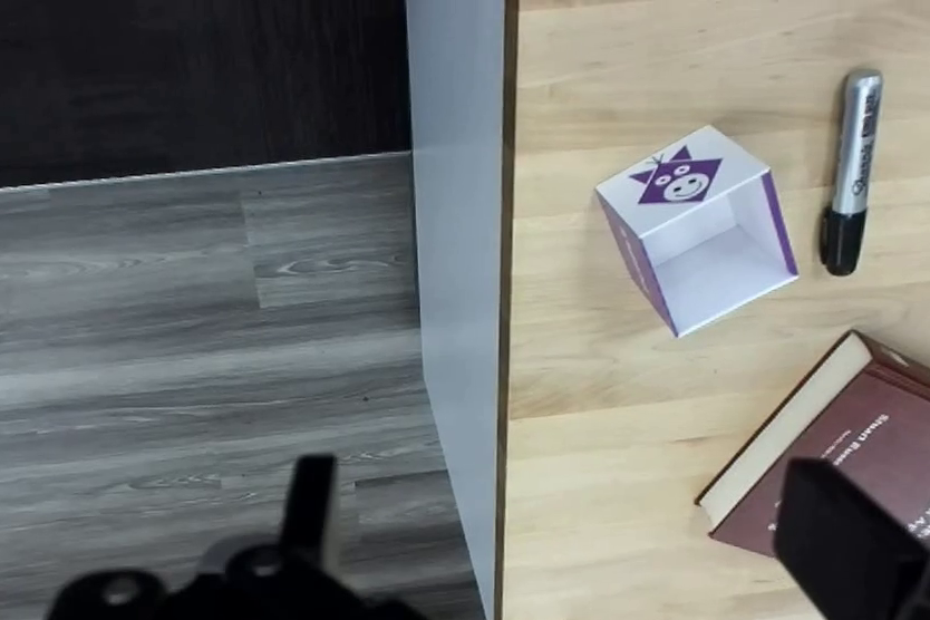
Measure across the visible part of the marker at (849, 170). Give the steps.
Real size: about 14.0 cm
Opposite edges: (836, 276), (862, 69)
Size in pixels = sqrt((862 - 836)^2 + (276 - 69)^2) = 209 px
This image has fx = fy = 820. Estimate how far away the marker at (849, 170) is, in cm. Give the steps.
Distance = focal length * real size / size in pixels = 820 * 14.0 / 209 = 54.9 cm
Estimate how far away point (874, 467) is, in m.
0.681
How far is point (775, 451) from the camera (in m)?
0.667
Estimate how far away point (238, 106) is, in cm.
132.7
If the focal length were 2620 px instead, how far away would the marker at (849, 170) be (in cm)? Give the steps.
Distance = focal length * real size / size in pixels = 2620 * 14.0 / 209 = 175.5 cm
